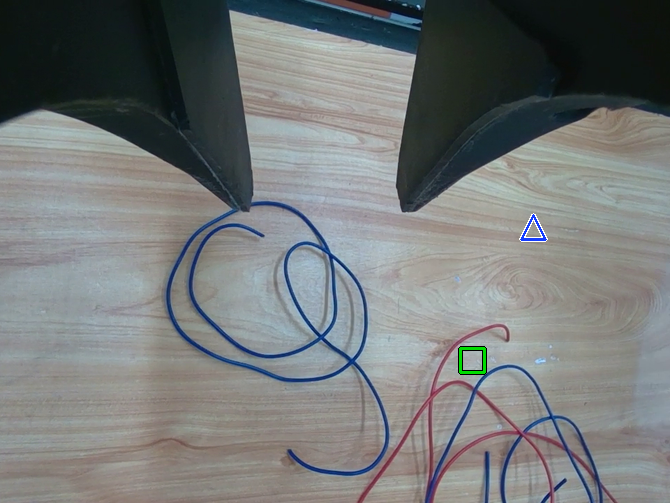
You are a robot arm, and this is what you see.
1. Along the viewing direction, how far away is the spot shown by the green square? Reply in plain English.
About 28.0 cm.
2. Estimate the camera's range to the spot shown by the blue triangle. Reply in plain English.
Roughly 32.3 cm from the viewpoint.
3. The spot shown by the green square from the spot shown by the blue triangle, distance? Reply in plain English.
11.0 cm or so.
